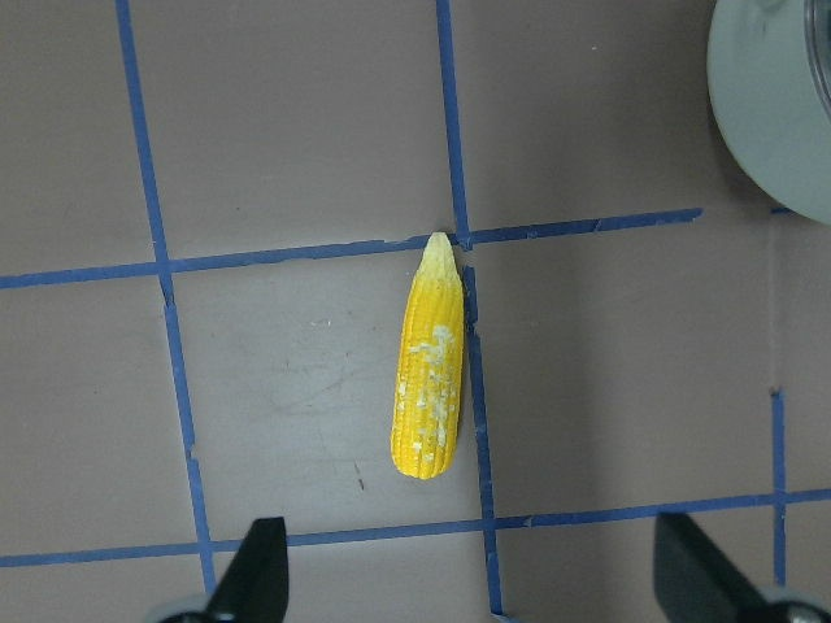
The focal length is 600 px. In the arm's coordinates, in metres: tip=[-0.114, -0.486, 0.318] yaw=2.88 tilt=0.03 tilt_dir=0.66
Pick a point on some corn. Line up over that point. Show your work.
Corn: at (429, 379)
Going straight down, the gripper lands at: (443, 340)
Offset right in the picture ≈ -0.011 m
Offset up in the picture ≈ -0.029 m
Picture right, in the arm's axes = (cos(yaw), sin(yaw)) = (cos(2.88), sin(2.88)) = (-0.966, 0.259)
Picture up, in the arm's axes = (-sin(yaw), cos(yaw)) = (-0.259, -0.966)
Move = offset right × picture right + offset up × picture up = -0.011 × (-0.966, 0.259) + (-0.029) × (-0.259, -0.966) = (0.018, 0.025) m
Goal = tip + move = (-0.114, -0.486) + (0.018, 0.025) = (-0.096, -0.461) m
Length of the move = √(0.018² + 0.025²) = 0.031 m
Lined up already (within 0.02 m)? 0.031 ≥ 0.02, so no
